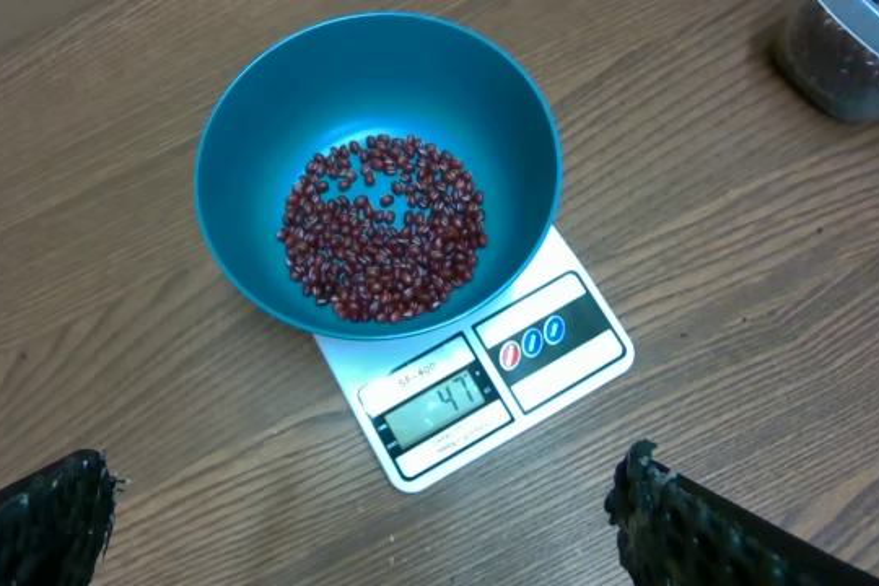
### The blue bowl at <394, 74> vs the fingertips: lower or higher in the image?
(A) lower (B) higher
B

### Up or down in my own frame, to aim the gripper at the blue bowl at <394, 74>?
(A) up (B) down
A

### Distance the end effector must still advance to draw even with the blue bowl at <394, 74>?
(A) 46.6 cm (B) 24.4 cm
B

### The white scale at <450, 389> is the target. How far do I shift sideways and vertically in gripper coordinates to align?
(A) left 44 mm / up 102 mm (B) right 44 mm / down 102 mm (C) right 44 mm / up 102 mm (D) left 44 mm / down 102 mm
B

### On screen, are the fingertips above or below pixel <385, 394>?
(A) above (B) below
B

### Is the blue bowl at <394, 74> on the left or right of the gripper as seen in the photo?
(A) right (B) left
A

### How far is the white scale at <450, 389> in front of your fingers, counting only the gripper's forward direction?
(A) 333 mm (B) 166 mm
B

